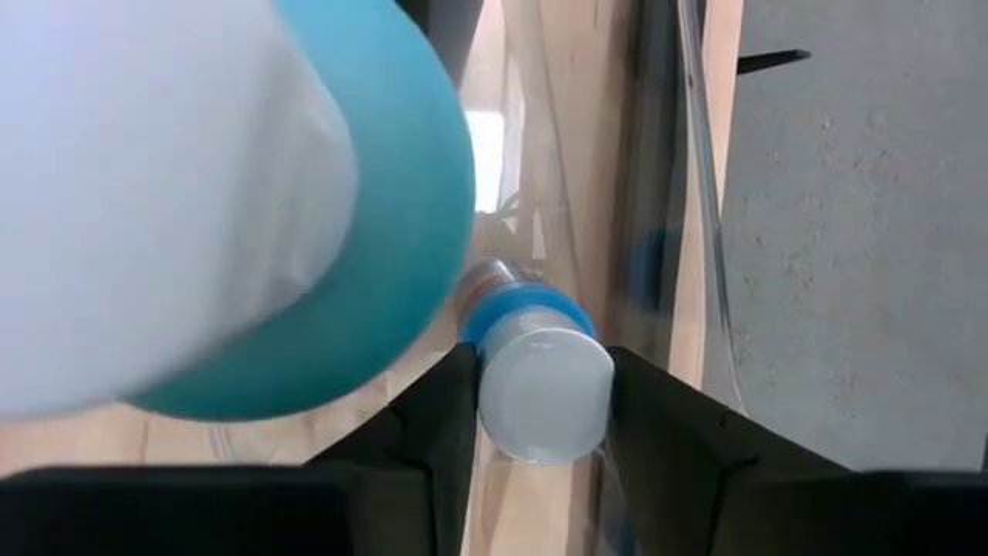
Range to the small blue bottle @ <531, 371> (centimeters)? A rough figure will do. Just the number. -> 9
